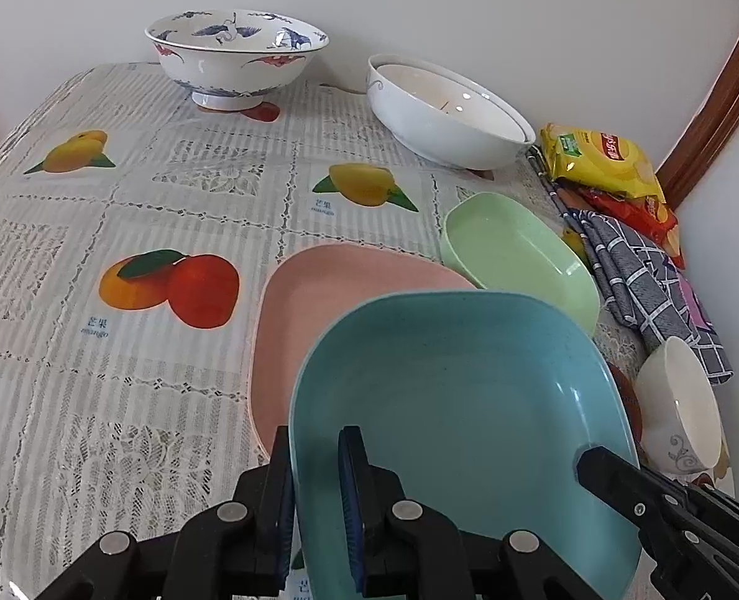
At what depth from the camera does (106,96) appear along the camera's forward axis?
11.57 inches

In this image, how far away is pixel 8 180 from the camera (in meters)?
0.195

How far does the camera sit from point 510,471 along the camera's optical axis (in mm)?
144

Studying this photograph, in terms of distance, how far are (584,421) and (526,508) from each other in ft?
0.161

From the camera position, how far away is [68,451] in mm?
124

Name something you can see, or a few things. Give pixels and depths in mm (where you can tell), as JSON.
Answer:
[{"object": "teal plate", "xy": [454, 431], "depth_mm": 148}, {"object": "small white bowl", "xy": [677, 407]}, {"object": "green plate", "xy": [516, 251], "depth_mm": 330}, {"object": "fruit-print cloth", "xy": [74, 295], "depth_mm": 170}, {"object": "large white bowl", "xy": [447, 115]}, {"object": "pink plate", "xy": [323, 307], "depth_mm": 198}]

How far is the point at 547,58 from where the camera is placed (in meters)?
0.429

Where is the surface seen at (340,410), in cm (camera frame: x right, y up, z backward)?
(-1.0, -3.9, -13.2)

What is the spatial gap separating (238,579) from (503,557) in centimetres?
5.5

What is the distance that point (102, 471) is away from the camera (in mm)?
127

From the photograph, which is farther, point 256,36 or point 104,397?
point 256,36

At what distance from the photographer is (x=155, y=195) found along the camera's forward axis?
23.1 cm

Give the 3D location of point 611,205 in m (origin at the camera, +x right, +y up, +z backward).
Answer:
(0.350, 0.142, -0.457)

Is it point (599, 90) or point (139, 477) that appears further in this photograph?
point (599, 90)

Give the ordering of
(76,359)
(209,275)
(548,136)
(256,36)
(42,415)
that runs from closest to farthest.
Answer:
1. (42,415)
2. (76,359)
3. (209,275)
4. (256,36)
5. (548,136)

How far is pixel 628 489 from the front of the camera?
110 mm

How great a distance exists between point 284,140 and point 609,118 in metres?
0.547

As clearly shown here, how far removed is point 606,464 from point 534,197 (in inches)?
14.55
